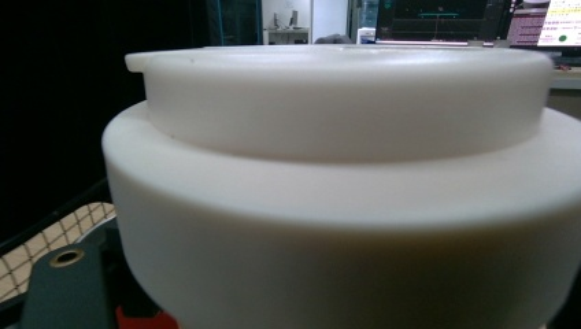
From the lens, point x=82, y=111 is about 1.14 m away.
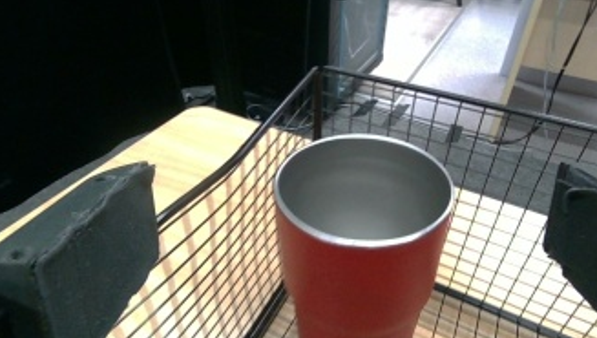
From the lens, the red cup seen at x=360, y=251 is about 0.16 m away.
